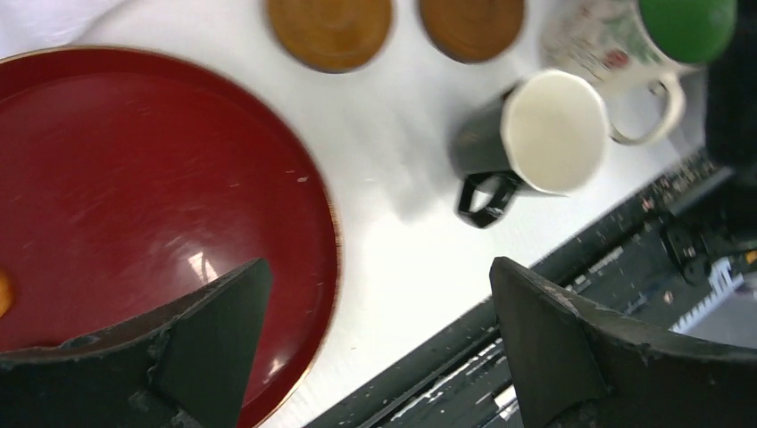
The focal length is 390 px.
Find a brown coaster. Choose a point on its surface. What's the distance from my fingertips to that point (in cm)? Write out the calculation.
Where the fingertips would meet: pixel (379, 263), depth ≈ 14.9 cm
Brown coaster: pixel (332, 31), depth ≈ 31.8 cm
Forward = object depth - fingertip depth = 31.8 - 14.9 = 16.9 cm
Right of the fingertips ≈ -4.1 cm
Down from the fingertips ≈ -17.1 cm
Total distance = √(forward² + right² + down²) = √(16.9² + (-4.1)² + (-17.1)²) = 24.4 cm
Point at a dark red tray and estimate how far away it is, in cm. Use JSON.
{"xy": [162, 183], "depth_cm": 28.8}
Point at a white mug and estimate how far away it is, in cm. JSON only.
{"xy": [597, 44], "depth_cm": 31.2}
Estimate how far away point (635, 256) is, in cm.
40.8
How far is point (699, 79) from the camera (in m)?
0.430
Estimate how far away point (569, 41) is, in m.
0.338
